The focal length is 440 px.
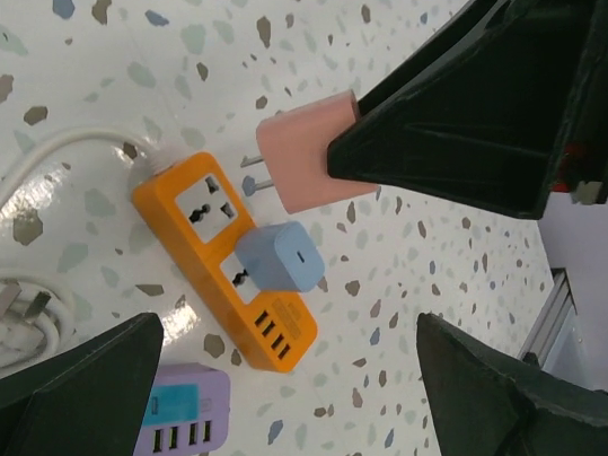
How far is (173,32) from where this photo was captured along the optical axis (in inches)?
12.00

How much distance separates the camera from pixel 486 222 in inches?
23.01

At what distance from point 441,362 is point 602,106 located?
0.091m

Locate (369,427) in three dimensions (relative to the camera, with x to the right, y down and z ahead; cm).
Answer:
(6.1, 18.6, 40.1)

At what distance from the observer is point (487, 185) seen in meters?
0.156

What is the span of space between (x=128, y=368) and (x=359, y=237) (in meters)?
0.313

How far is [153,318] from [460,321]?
1.502 ft

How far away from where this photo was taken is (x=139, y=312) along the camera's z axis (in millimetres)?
272

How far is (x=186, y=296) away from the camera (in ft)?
0.965

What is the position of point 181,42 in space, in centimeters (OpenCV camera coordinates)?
(-8.4, -12.7, 30.8)

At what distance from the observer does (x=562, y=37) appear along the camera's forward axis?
12.3 centimetres

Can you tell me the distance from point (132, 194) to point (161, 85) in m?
0.078

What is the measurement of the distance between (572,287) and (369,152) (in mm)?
754

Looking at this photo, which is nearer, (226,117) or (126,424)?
(126,424)

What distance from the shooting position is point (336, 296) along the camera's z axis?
0.388 m

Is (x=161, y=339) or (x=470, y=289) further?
(x=470, y=289)

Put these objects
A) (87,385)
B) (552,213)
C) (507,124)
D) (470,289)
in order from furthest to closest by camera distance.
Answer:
(552,213), (470,289), (507,124), (87,385)

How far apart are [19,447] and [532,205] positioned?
0.151 m

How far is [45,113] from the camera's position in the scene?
0.249 m

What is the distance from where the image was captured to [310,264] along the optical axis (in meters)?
0.272

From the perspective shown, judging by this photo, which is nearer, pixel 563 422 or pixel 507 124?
pixel 563 422

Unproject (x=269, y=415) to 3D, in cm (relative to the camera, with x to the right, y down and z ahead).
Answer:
(-2.7, 14.3, 32.9)

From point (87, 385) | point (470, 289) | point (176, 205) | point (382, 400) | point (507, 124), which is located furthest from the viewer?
point (470, 289)
